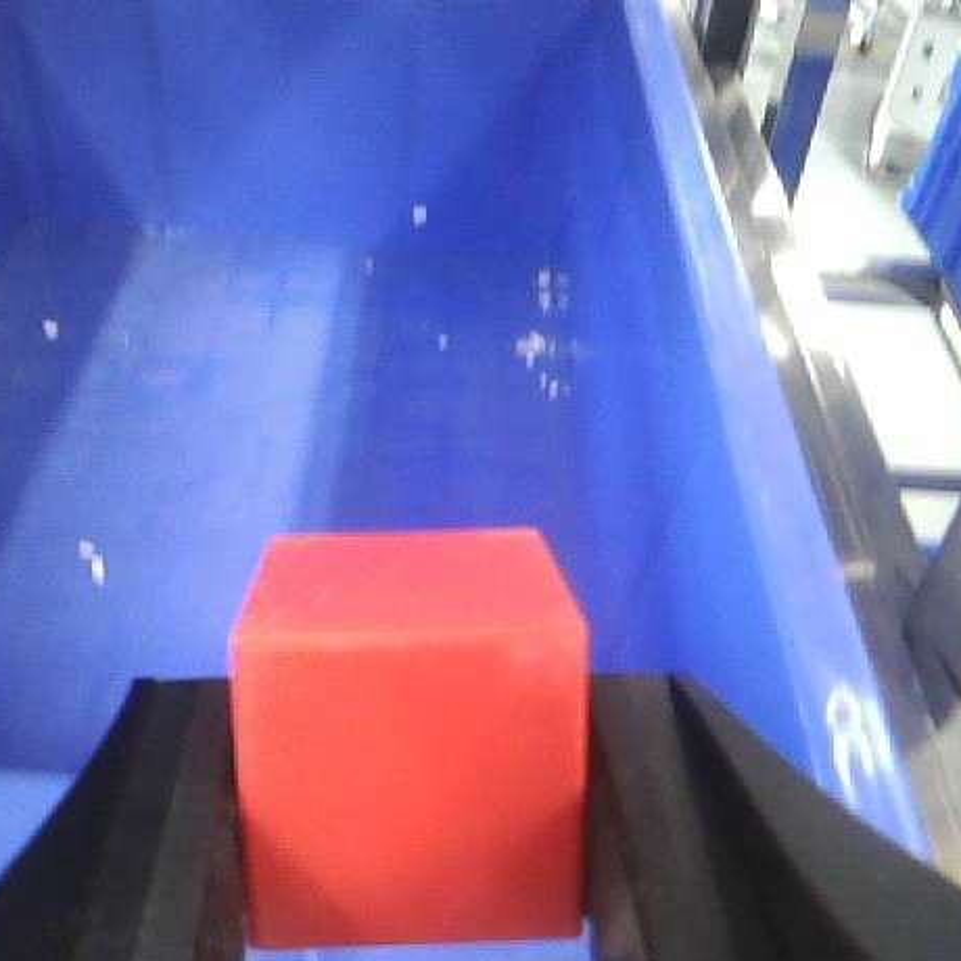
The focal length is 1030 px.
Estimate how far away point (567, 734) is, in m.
0.10
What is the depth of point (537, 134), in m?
0.57
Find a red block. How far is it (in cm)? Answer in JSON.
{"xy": [410, 732], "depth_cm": 9.9}
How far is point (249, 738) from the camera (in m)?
0.10
